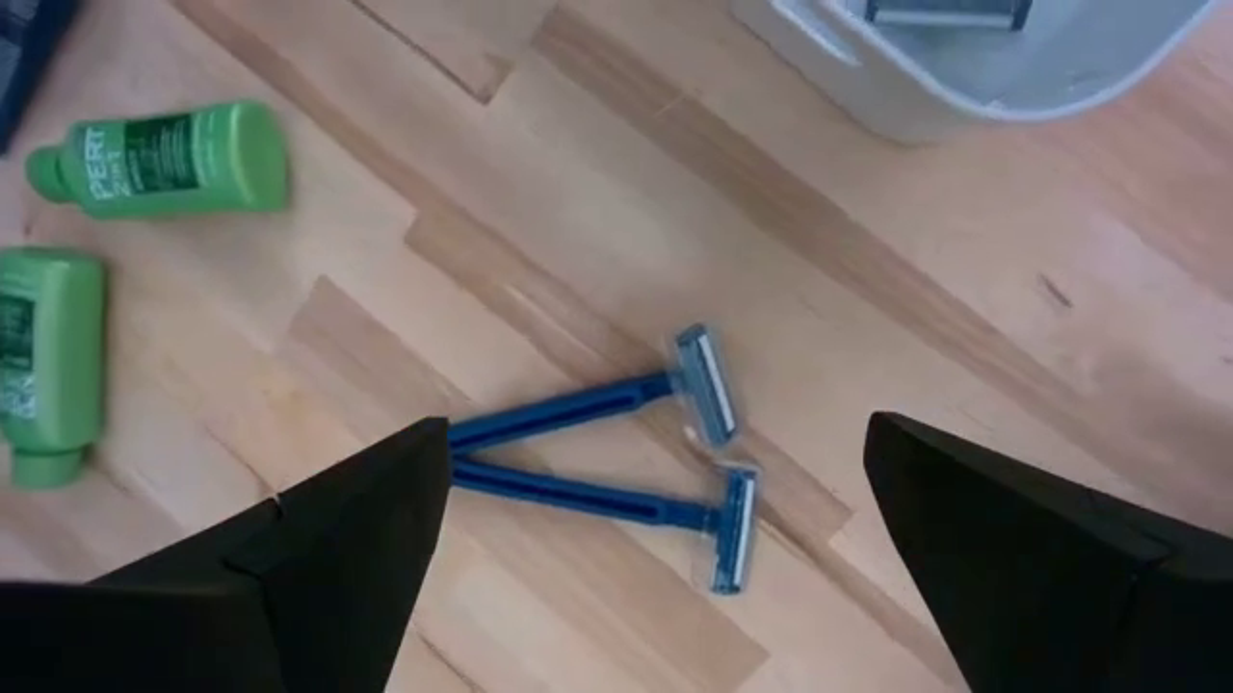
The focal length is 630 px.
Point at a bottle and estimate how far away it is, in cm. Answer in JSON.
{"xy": [195, 162], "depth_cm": 21.4}
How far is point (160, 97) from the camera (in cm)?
24.6
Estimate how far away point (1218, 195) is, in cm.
17.7
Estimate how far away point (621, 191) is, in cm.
21.3
